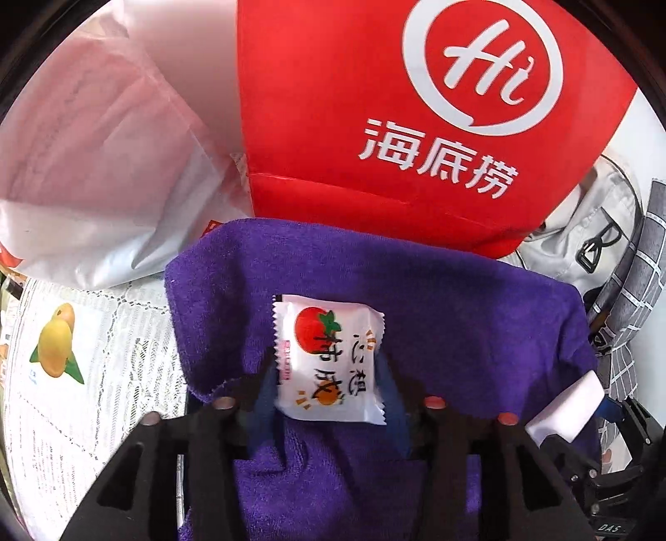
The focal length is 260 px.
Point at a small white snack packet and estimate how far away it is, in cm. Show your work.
Position in the image: (329, 358)
Opposite edges: (276, 361), (375, 359)
Span in the image = √((375 - 276)² + (361 - 359)²) = 99 px
Real span ≈ 4.5 cm
Distance = focal length · real span / span in the image = 260 · 4.5 / 99 = 11.8 cm
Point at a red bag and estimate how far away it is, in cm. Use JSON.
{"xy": [375, 104], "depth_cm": 9.5}
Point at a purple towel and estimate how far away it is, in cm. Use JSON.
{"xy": [437, 291], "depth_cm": 17.0}
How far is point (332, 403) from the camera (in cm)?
10.9
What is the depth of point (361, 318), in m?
0.12
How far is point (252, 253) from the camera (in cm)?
14.2
